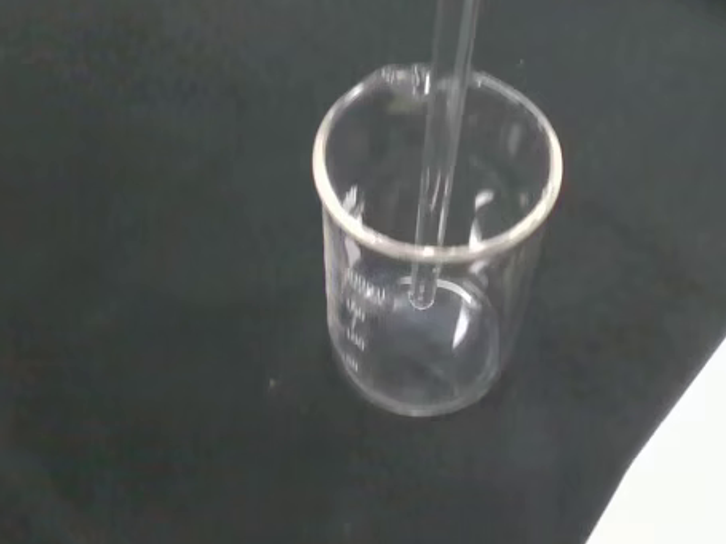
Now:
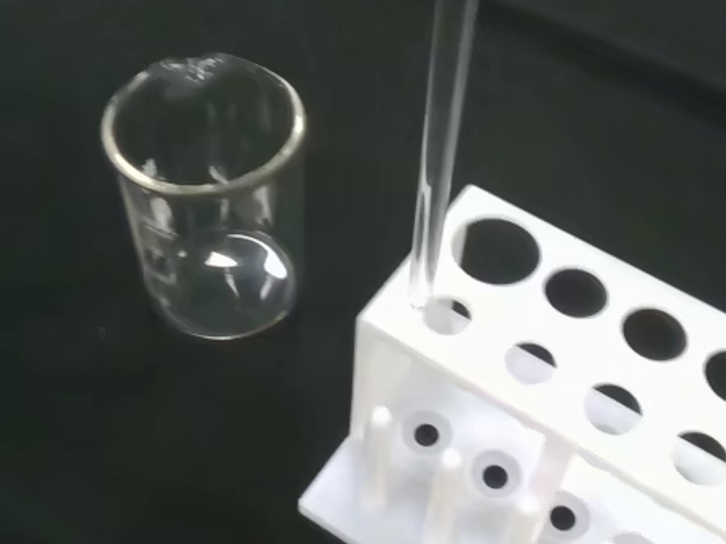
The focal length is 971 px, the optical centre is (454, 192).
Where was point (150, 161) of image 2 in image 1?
[356, 188]
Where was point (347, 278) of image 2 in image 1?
[562, 351]
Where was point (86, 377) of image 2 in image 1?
[247, 441]
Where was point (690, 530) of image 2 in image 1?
out of view
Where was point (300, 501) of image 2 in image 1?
out of view
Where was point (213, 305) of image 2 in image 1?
[406, 374]
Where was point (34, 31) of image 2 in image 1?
[218, 3]
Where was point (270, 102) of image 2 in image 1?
[516, 136]
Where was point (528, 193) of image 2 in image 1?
out of view
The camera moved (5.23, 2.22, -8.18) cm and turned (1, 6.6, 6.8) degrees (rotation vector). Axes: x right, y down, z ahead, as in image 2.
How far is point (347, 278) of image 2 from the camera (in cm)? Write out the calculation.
Same point in image 1: (562, 351)
Lens distortion: small
Corrected for the turn = (562, 351) rotated by (-1, -6.6, -6.8) degrees = (469, 360)
Parallax in x = 469 - 347 = 122 px
Pixels from centre = 469 - 454 = 15 px
Depth = (focal length * move right - pixels from centre * move ahead) / parallax = (971 * 5.23 - 15 * (-8.18)) / 122 = (5078.33 - (-122.7)) / 122 = 5201.03 / 122 = 42.6 cm
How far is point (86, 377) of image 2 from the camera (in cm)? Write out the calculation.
Same point in image 1: (247, 441)
Lens distortion: small
Corrected for the turn = (247, 441) rotated by (-1, -6.6, -6.8) degrees = (159, 497)
Parallax in y = 497 - 377 = 120 px
Pixels from centre = 497 - 192 = 305 px
Depth = (focal length * move down - pixels from centre * move ahead) / parallax = (971 * 2.22 - 305 * (-8.18)) / 120 = (2155.62 - (-2494.9)) / 120 = 4650.52 / 120 = 38.8 cm
